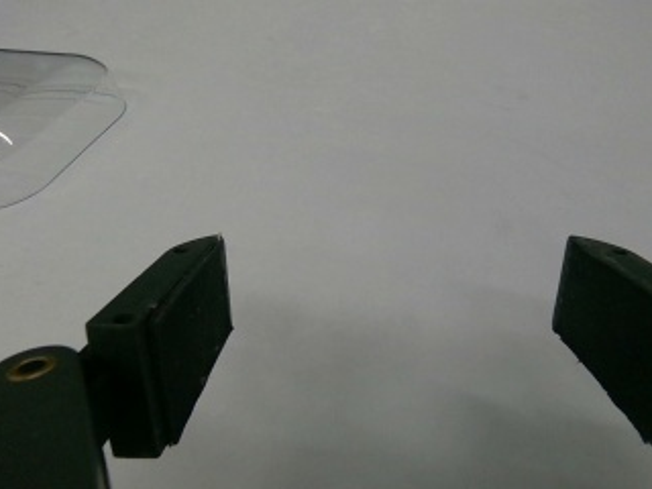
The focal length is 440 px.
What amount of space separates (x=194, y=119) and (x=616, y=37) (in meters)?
0.287

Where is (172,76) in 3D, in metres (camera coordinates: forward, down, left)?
(0.295, -0.110, 0.100)

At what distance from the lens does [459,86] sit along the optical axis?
0.263 metres

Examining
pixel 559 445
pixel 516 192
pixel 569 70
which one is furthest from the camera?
pixel 569 70

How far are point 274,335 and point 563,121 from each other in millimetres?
192

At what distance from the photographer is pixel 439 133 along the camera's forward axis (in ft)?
0.765

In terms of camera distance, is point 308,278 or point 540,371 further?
point 308,278

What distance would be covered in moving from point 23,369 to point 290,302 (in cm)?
10.9

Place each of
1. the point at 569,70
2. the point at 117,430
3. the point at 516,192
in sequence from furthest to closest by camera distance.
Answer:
the point at 569,70
the point at 516,192
the point at 117,430

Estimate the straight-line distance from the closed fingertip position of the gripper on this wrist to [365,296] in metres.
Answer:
0.059

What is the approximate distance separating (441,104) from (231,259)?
15.1 centimetres

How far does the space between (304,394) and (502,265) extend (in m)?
0.091

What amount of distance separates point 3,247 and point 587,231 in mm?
253

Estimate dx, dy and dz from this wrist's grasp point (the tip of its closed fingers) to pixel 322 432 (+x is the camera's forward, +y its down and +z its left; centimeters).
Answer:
(2.5, 5.2, 1.7)

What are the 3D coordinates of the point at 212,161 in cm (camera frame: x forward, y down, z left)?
(23.0, -4.2, 5.7)

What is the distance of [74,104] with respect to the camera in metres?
0.269

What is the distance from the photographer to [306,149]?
0.232m

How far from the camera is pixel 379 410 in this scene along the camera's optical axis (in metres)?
0.139

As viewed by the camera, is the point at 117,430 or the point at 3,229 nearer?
the point at 117,430

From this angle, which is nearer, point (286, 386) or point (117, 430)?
point (117, 430)

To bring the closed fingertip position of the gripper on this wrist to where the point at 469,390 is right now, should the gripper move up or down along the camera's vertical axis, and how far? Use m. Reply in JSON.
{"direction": "down", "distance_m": 0.041}

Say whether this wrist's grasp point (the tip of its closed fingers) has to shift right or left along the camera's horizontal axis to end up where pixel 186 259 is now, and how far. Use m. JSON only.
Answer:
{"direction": "left", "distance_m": 0.043}

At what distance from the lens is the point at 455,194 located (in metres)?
0.201

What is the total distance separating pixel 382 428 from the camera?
13.5cm

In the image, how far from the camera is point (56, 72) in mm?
295

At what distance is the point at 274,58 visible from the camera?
0.993ft

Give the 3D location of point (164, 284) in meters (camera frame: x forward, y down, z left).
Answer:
(0.078, 0.007, 0.028)
